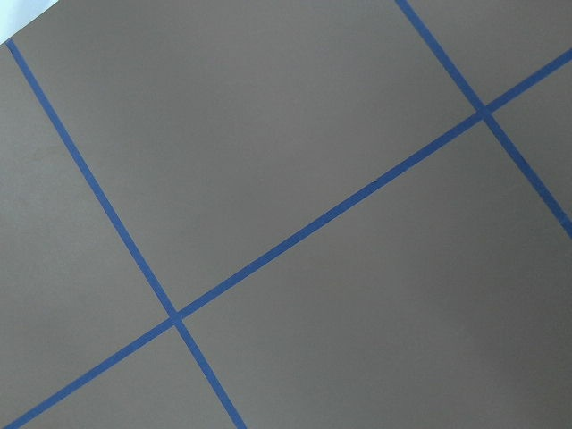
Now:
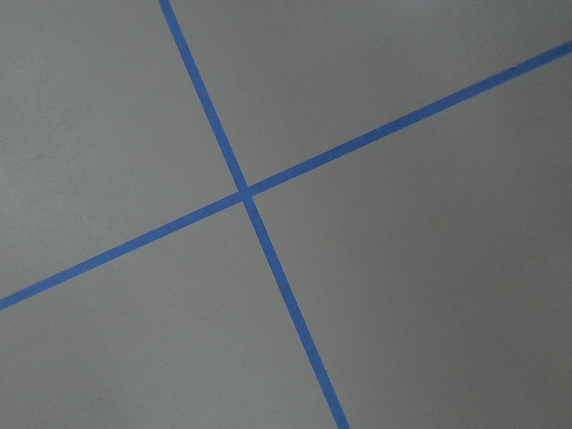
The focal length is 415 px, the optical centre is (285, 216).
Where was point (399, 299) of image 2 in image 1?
[315, 388]
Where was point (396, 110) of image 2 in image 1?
[286, 231]
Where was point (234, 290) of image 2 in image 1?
[180, 401]
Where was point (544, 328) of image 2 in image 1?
[433, 394]
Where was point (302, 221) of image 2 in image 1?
[226, 335]
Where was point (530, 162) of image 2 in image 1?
[400, 258]
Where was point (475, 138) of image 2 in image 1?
[353, 245]
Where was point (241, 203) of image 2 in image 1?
[173, 327]
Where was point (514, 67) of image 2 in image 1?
[375, 181]
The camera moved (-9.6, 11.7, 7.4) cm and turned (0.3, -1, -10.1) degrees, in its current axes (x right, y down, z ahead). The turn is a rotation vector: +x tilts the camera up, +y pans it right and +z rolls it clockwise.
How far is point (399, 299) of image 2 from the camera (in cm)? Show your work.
Same point in image 1: (315, 388)
Lens distortion: small
With the camera's turn undone = (315, 388) rotated by (-0.3, 1, 10.1) degrees = (291, 394)
Shift in x = 291 - 399 = -108 px
Pixels from centre = 291 - 285 = 6 px
Depth = (focal length · move right - pixels from centre · move ahead) / shift = (415 · (-9.6) - 6 · 7.4) / (-108) = (-3984 - 44.4) / (-108) = -4028.4 / (-108) = 37.3 cm
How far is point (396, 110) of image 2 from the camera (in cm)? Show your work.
Same point in image 1: (286, 231)
Lens distortion: small
With the camera's turn undone = (286, 231) rotated by (-0.3, 1, 10.1) degrees = (290, 234)
Shift in y = 234 - 110 = 124 px
Pixels from centre = 234 - 216 = 18 px
Depth = (focal length · move down - pixels from centre · move ahead) / shift = (415 · 11.7 - 18 · 7.4) / 124 = (4855.5 - 133.2) / 124 = 4722.3 / 124 = 38.1 cm
